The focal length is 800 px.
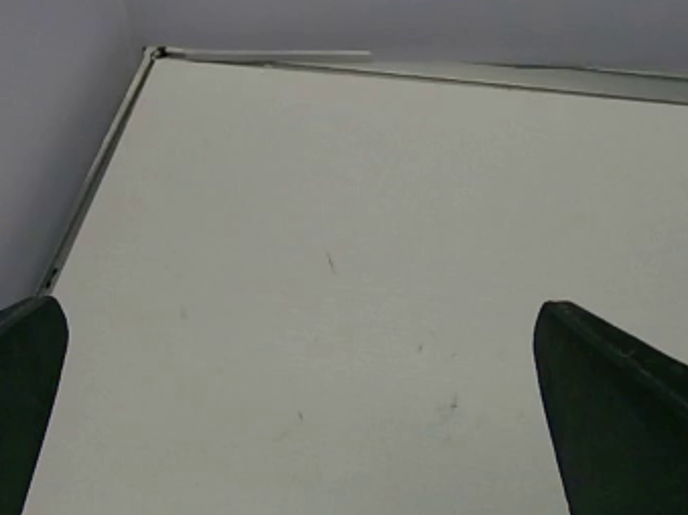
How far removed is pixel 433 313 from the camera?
0.54m

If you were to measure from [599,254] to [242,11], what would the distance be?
1.197ft

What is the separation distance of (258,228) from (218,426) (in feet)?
0.51

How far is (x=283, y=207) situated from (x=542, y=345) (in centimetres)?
46.4

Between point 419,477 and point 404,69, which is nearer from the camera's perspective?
point 419,477

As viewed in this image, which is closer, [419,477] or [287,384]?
[419,477]

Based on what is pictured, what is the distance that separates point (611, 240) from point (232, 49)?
1.234ft

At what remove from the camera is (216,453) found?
0.49 meters

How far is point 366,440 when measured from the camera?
1.614 ft

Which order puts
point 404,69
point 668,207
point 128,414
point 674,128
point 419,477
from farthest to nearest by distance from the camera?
point 404,69
point 674,128
point 668,207
point 128,414
point 419,477

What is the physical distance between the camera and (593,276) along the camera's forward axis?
552 mm

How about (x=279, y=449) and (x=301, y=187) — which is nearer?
(x=279, y=449)

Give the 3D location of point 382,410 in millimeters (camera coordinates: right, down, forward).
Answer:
(24, 96, 503)

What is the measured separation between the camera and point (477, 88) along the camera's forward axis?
0.67 m

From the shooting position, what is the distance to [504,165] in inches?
24.19

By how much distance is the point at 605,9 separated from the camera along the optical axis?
2.042ft

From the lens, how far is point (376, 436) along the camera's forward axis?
19.42 inches

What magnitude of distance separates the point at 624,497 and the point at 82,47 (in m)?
0.62

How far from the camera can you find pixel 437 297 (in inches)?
21.61

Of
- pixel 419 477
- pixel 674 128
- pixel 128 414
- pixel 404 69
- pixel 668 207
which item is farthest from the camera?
pixel 404 69

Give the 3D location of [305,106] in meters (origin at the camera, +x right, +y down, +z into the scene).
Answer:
(-0.032, -0.127, 0.663)

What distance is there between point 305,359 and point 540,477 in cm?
16.3

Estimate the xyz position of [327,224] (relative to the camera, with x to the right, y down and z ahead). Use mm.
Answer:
(-12, -25, 589)
